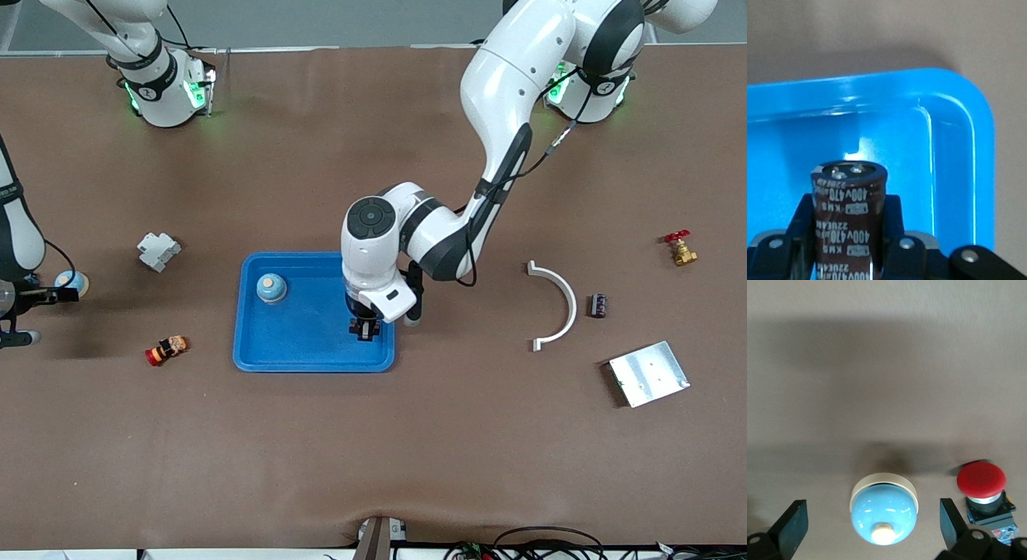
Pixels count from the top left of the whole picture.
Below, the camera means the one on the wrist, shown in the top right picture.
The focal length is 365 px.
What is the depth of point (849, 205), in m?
0.131
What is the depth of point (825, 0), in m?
0.189
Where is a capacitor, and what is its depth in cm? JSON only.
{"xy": [846, 224], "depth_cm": 13.1}
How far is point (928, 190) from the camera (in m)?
0.218
